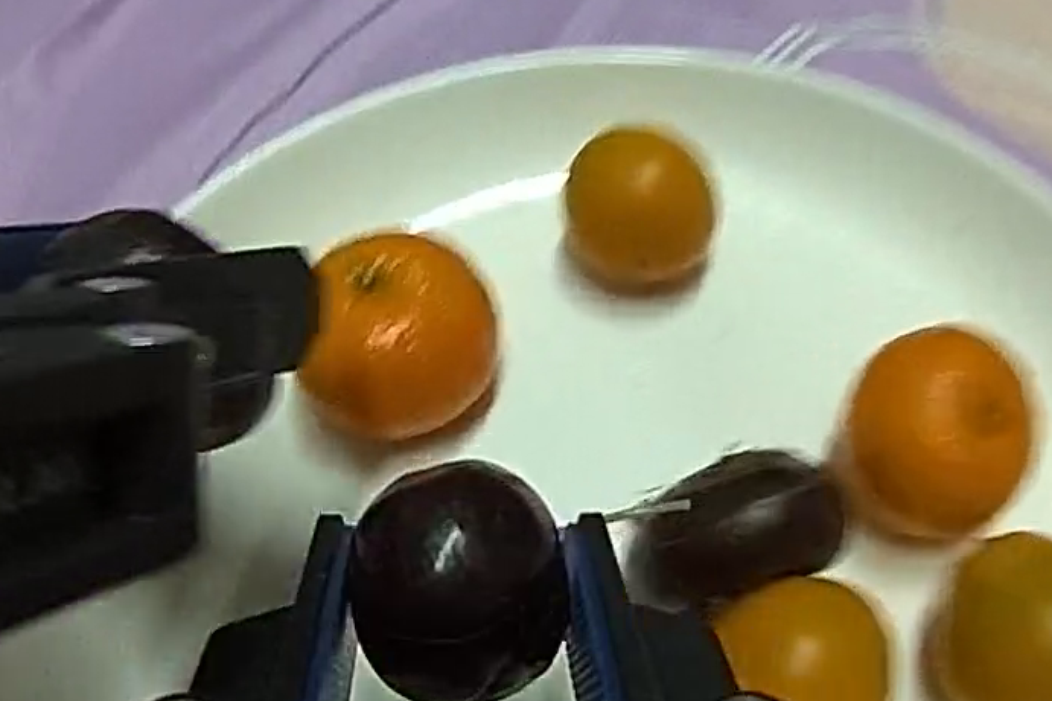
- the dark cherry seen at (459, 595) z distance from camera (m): 0.103
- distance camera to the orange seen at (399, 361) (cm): 18.3
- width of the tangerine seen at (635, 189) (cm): 3.4
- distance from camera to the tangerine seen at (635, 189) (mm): 202
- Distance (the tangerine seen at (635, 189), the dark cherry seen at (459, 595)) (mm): 121
